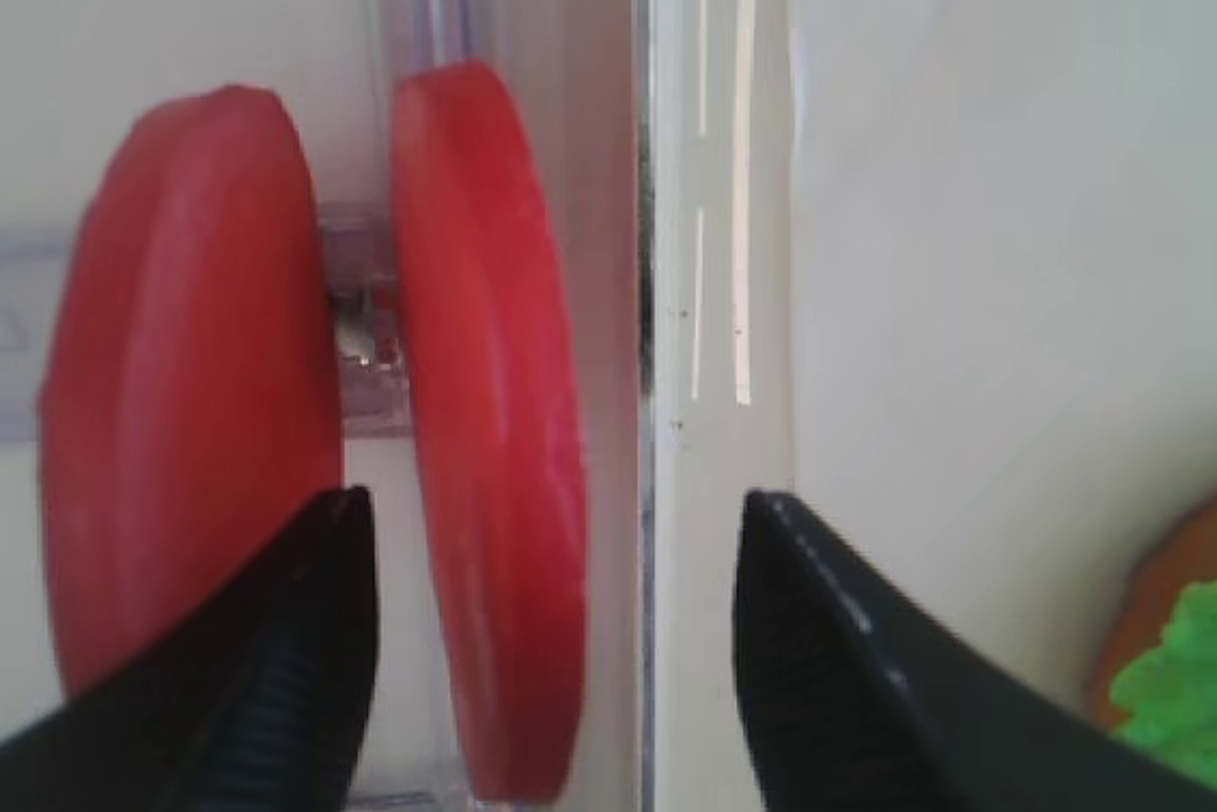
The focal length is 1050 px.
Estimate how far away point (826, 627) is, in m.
0.088
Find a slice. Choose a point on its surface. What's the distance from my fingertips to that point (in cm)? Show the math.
Where the fingertips would meet: pixel (556, 534), depth ≈ 12.1 cm
Slice: pixel (485, 322), depth ≈ 8.9 cm
Ahead = object depth - fingertip depth = 8.9 - 12.1 = -3.2 cm
Right of the fingertips ≈ -0.6 cm
Down from the fingertips ≈ -2.5 cm
Distance = sqrt(ahead^2 + right^2 + down^2) = sqrt((-3.2)^2 + (-0.6)^2 + (-2.5)^2) = 4.1 cm
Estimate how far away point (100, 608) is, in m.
0.085
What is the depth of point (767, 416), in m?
0.180
